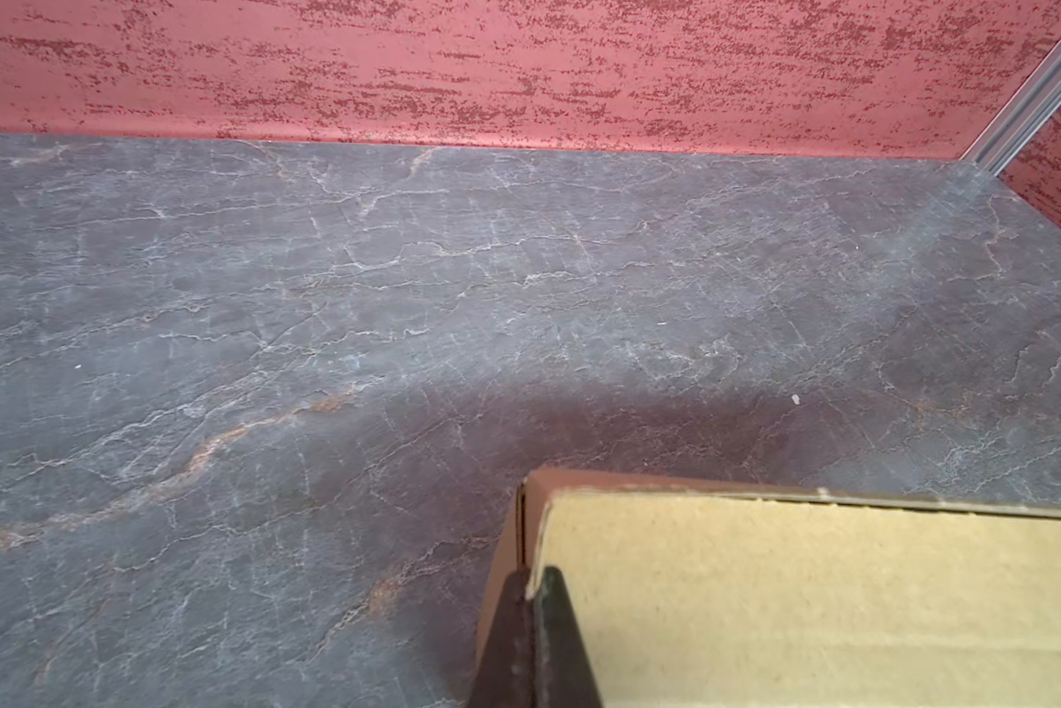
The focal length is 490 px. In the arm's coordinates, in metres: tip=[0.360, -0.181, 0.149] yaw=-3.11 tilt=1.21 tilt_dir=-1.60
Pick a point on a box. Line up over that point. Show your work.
Box: at (783, 617)
Where the gripper would land: (473, 706)
Error right in the image ≈ 0.053 m
Error up in the image ≈ -0.001 m
Image right, in the arm's axes = (cos(yaw), sin(yaw)) = (cos(-3.11), sin(-3.11)) = (-1.000, -0.032)
Image up, in the arm's axes = (-sin(yaw), cos(yaw)) = (0.032, -1.000)
Move = error right * image right + error up * image up = 0.053 * (-1.000, -0.032) + (-0.001) * (0.032, -1.000) = (-0.053, -0.001) m
Target = tip + move = (0.360, -0.181) + (-0.053, -0.001) = (0.307, -0.182) m
Length of the move = sqrt((-0.053)^2 + (-0.001)^2) = 0.053 m
Already lined up (within 0.02 m)? 0.053 >= 0.02, so no
